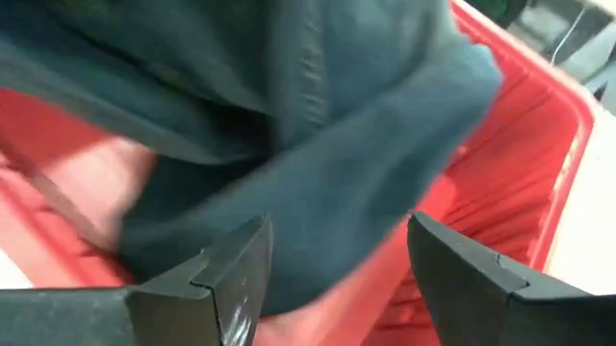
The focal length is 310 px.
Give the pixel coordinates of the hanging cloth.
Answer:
(318, 126)

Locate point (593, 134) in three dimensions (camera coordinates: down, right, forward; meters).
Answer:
(-0.039, 0.270, 0.294)

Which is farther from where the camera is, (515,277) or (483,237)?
(483,237)

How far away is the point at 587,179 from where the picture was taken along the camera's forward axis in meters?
0.258

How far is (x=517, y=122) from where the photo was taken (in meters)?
0.360

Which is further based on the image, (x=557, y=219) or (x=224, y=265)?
(x=557, y=219)

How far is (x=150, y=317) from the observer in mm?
39

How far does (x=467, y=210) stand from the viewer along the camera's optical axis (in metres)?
0.367

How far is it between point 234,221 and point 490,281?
0.514 ft

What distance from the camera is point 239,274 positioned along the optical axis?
7.0 centimetres

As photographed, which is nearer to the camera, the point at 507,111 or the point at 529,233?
the point at 529,233

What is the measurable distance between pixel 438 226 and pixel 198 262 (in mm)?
66

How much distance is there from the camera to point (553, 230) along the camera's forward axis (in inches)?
8.97

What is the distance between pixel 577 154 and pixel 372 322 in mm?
256

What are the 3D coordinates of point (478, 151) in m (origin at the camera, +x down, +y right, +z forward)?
(-0.030, 0.221, 0.405)

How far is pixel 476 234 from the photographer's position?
12.22 inches

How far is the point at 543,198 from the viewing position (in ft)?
0.868

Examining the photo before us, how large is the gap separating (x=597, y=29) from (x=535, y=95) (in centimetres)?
214.3
